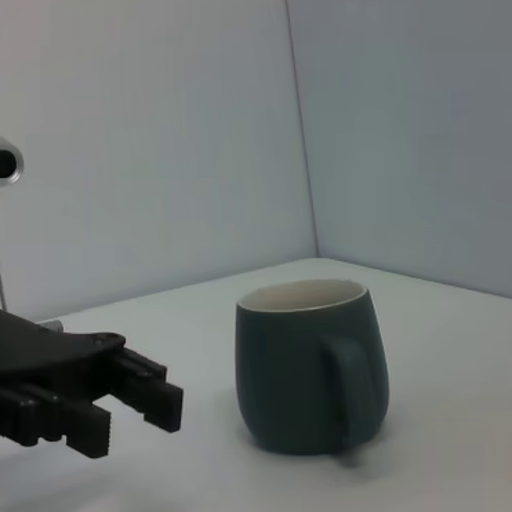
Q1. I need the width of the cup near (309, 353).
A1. Approx. 9.0 centimetres

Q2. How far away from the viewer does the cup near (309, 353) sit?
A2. Approx. 48.1 centimetres

